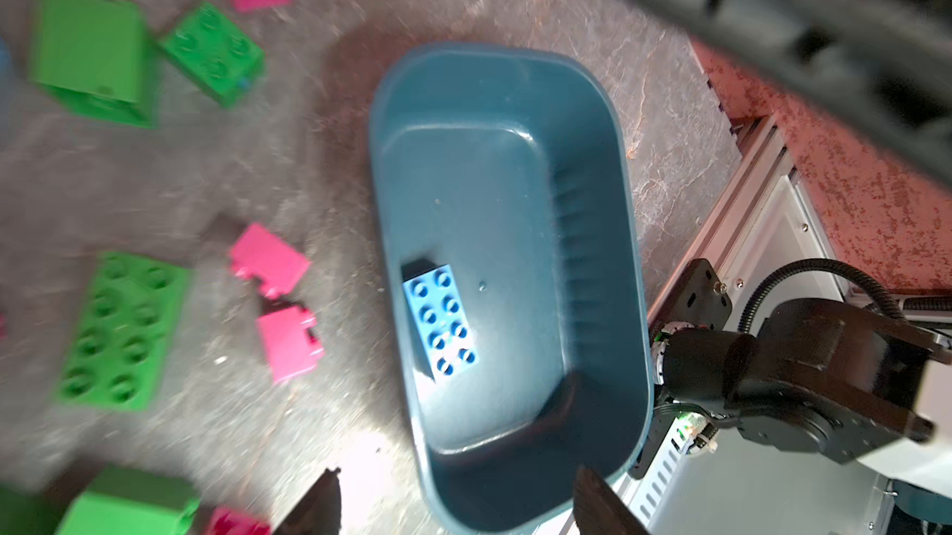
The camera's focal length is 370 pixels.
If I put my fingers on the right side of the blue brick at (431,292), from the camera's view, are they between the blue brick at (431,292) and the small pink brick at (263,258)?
no
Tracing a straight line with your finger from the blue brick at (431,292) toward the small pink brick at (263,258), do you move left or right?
left
